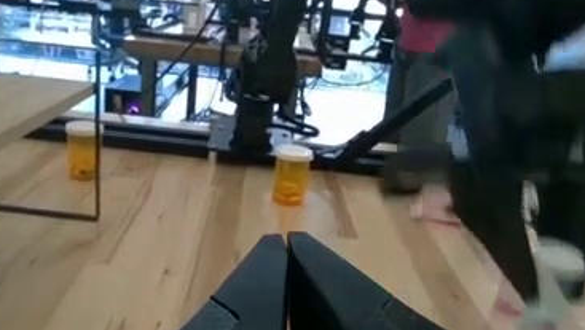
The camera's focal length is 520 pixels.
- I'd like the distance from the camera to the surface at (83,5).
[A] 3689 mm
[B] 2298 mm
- [A] 3689 mm
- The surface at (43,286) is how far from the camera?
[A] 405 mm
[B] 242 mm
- [A] 405 mm
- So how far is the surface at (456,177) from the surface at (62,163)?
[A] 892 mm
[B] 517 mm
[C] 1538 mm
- [B] 517 mm
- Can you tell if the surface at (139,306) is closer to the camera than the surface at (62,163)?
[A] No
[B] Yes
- [B] Yes
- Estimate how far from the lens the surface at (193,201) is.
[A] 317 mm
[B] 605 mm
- [B] 605 mm
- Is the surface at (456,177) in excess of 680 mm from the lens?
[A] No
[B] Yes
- [A] No
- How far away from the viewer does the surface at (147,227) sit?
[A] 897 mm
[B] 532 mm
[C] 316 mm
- [B] 532 mm
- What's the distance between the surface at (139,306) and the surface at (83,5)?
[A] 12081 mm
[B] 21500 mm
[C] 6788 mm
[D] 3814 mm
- [D] 3814 mm
